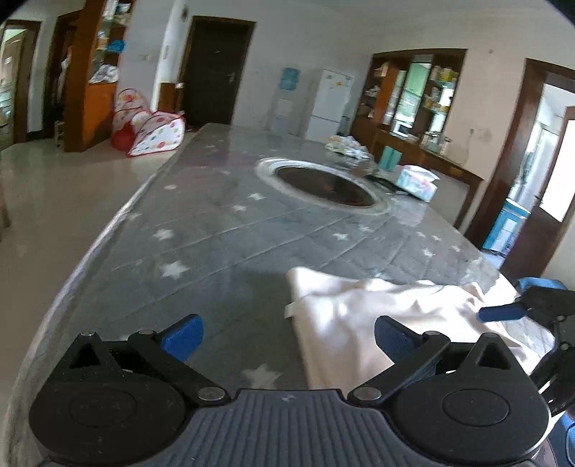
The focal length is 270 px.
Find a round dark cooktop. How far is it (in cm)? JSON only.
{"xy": [326, 185], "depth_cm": 58.9}
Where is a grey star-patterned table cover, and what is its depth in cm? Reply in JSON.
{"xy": [206, 240], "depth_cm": 29.2}
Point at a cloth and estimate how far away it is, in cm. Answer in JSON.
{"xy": [334, 311], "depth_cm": 21.1}
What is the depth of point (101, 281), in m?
0.197
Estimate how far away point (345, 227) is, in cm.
41.0
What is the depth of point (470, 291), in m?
0.304
